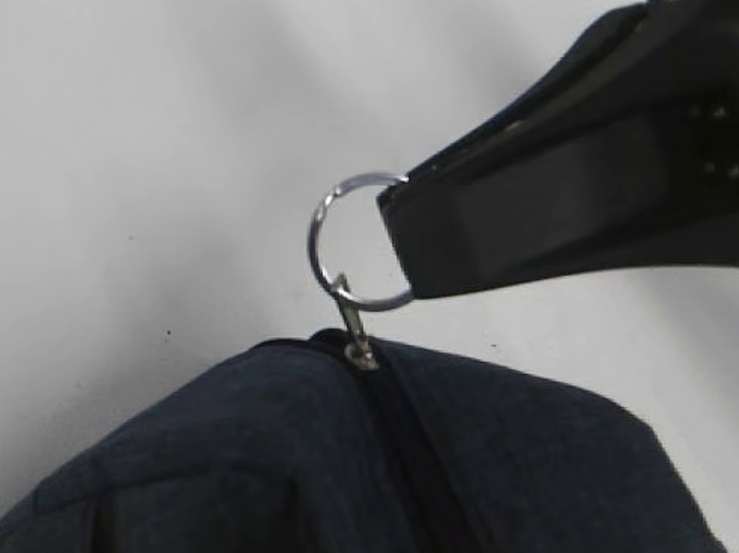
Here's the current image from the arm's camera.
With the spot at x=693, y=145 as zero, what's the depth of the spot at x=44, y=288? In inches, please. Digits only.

7.1

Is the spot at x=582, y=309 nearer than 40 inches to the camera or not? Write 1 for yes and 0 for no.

1

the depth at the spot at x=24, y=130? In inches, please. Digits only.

13.1

